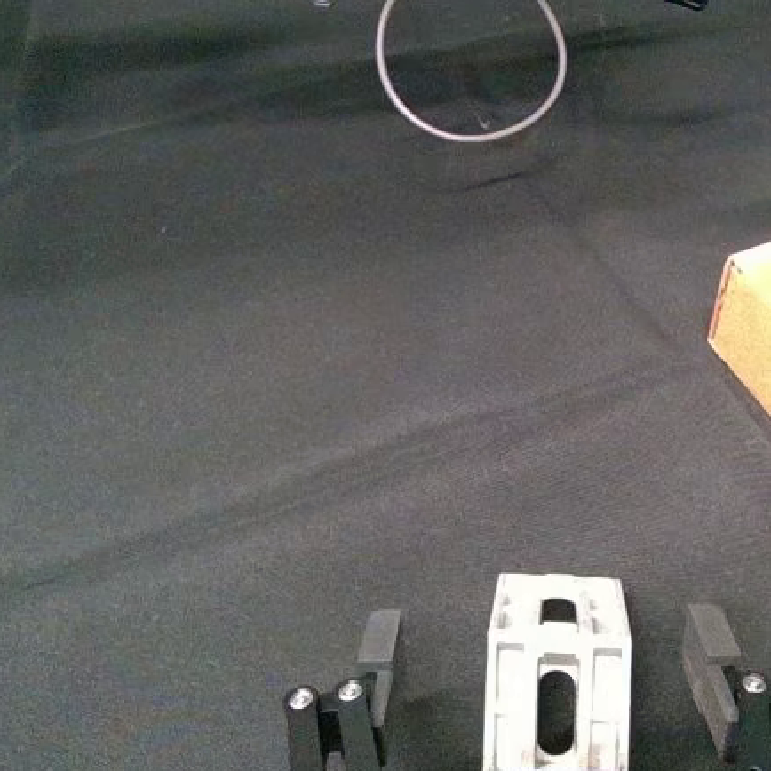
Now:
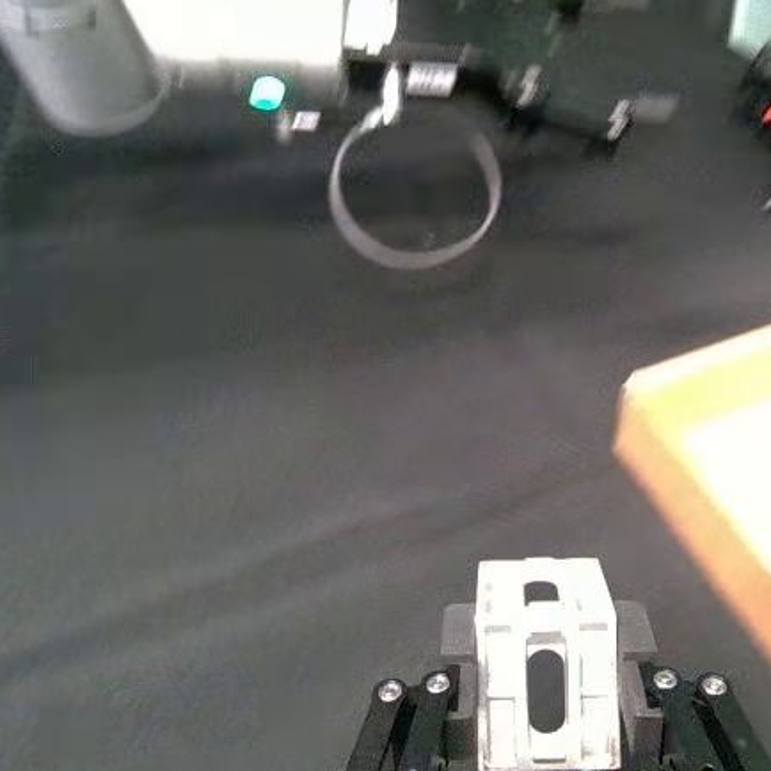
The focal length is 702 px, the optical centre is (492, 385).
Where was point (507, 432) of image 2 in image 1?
[581, 328]
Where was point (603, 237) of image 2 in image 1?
[681, 117]
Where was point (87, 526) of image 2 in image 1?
[118, 434]
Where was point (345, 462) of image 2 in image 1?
[399, 363]
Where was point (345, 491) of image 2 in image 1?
[400, 393]
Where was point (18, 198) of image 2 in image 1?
[39, 97]
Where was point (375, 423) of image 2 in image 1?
[431, 321]
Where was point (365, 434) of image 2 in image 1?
[419, 332]
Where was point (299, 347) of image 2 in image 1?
[343, 242]
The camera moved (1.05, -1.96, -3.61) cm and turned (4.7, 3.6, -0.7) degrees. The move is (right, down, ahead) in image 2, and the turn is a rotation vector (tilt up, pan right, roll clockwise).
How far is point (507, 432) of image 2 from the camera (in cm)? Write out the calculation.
Same point in image 1: (581, 328)
Lens distortion: small
With the camera's turn undone = (581, 328) rotated by (-4.7, -3.6, 0.7) degrees = (537, 387)
Disparity in y = 387 - 432 = -45 px
Pixels from centre = 387 - 385 = 2 px
Depth = (focal length * move down - pixels from centre * move ahead) / disparity = (702 * (-1.96) - 2 * (-3.61)) / (-45) = (-1375.92 - (-7.22)) / (-45) = -1368.7 / (-45) = 30.4 cm
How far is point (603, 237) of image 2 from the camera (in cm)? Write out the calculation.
Same point in image 1: (681, 117)
Lens distortion: small
With the camera's turn undone = (681, 117) rotated by (-4.7, -3.6, 0.7) degrees = (633, 186)
Disparity in y = 186 - 237 = -51 px
Pixels from centre = 186 - 385 = -199 px
Depth = (focal length * move down - pixels from centre * move ahead) / disparity = (702 * (-1.96) - (-199) * (-3.61)) / (-51) = (-1375.92 - 718.39) / (-51) = -2094.31 / (-51) = 41.1 cm
